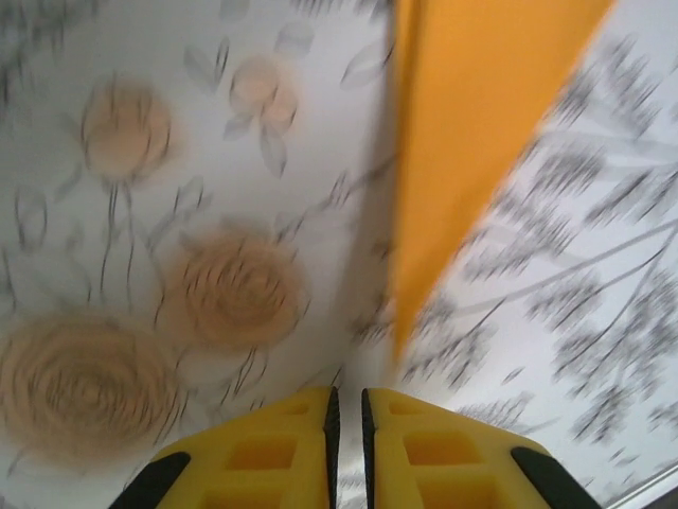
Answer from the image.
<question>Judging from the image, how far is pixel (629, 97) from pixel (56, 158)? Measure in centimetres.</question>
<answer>approx. 12.0 cm</answer>
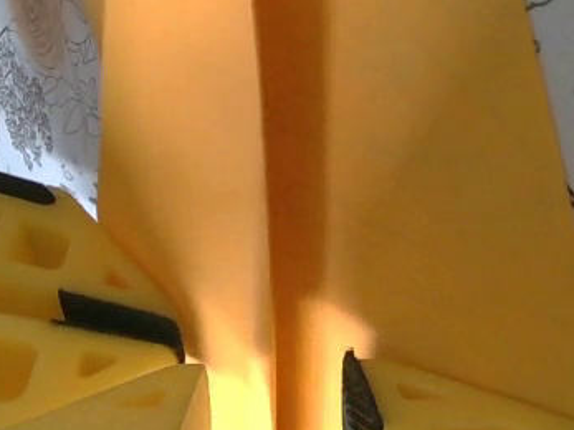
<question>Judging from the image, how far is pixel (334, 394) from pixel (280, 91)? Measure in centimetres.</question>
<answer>approx. 5.0 cm</answer>
